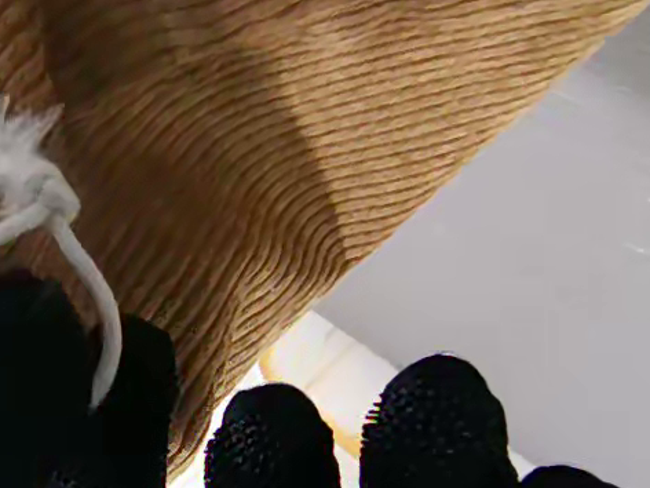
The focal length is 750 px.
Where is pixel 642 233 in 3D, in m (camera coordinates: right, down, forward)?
(0.092, -0.001, 0.250)

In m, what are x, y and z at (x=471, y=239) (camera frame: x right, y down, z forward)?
(0.057, 0.000, 0.328)

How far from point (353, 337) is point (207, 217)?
450mm

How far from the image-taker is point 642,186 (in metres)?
0.235

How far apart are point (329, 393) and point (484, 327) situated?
185mm

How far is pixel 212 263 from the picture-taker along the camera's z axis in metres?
0.133

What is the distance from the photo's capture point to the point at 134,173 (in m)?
0.129

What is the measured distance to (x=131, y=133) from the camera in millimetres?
129

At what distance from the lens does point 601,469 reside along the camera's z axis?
439 mm

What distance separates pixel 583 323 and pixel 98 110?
242 millimetres

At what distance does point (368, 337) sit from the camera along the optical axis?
55.4cm

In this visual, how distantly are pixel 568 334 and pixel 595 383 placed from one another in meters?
0.037

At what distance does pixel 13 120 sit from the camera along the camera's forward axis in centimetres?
11.7

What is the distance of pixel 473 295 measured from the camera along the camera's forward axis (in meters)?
0.372

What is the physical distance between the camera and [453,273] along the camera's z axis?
1.202 feet

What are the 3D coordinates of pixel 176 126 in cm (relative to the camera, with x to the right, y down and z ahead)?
(-2.5, -2.0, 13.0)
